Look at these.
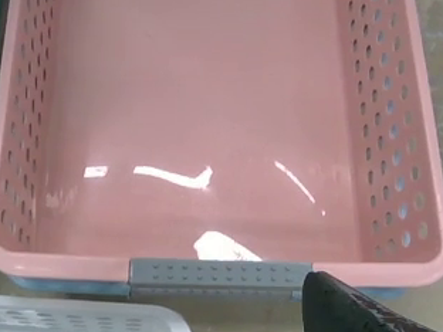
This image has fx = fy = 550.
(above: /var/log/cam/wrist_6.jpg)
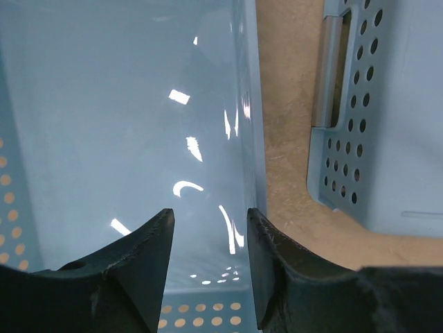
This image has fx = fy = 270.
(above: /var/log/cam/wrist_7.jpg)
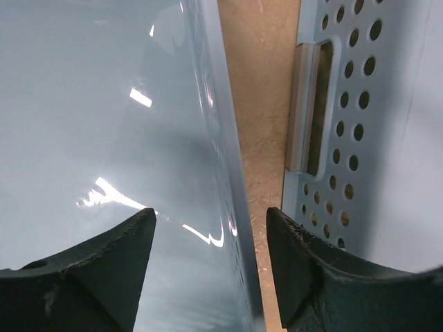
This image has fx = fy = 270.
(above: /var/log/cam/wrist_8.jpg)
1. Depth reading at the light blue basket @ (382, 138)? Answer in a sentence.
It's about 11 cm away.
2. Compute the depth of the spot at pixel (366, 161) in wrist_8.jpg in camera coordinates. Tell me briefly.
About 12 cm from the camera.
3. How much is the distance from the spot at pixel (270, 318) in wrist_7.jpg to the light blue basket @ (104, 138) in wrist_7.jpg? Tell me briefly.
approx 20 cm
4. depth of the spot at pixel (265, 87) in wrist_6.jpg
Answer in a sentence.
That's 41 cm.
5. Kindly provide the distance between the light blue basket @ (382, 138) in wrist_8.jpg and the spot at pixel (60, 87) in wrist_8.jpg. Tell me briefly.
Close to 18 cm.
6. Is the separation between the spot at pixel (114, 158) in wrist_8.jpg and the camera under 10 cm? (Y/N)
N
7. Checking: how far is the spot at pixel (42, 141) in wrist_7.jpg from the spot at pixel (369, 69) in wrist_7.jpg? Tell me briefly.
Around 26 cm, point to point.
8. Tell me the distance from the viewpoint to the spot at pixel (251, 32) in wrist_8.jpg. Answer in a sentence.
It's about 17 cm away.
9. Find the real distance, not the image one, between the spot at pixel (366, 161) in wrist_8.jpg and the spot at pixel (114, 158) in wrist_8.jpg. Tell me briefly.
approx 15 cm
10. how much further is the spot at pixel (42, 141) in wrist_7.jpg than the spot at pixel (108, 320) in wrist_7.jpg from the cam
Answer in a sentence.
Depth difference is 17 cm.
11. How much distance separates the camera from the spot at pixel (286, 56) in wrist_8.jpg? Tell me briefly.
Estimated at 17 cm.
